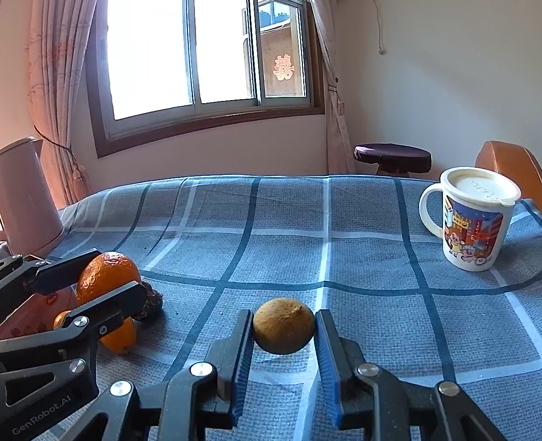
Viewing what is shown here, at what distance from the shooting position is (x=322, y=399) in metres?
0.140

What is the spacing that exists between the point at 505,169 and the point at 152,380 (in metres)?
1.299

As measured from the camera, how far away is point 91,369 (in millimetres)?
82

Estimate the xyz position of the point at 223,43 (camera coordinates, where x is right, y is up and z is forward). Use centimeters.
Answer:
(-31.9, 117.0, 149.5)

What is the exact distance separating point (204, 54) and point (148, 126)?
602 mm

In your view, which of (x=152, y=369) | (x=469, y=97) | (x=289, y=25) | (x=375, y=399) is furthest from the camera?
(x=289, y=25)

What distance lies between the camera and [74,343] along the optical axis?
0.087m

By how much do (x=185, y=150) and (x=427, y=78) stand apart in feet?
6.462

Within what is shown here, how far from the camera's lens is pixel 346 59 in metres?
2.160

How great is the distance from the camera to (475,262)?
0.237 metres

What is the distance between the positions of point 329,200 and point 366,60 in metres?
2.353

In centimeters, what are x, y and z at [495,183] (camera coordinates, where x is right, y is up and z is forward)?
(26.0, 5.1, 23.4)

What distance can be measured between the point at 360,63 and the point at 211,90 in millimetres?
1454

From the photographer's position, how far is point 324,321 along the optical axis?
0.102 metres

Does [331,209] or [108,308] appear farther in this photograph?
[331,209]

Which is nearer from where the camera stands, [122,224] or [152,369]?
[152,369]

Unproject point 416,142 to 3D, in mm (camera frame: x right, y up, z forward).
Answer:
(1257, 710, 2072)

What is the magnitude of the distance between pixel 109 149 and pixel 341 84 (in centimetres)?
206.6

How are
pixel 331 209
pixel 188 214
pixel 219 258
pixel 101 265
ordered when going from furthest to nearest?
pixel 188 214 > pixel 331 209 > pixel 219 258 > pixel 101 265

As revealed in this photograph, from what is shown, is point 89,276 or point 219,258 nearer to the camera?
point 89,276

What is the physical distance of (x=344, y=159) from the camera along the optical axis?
91.15 inches

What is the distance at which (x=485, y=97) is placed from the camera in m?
1.484

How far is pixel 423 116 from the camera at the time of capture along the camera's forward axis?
1.936 m
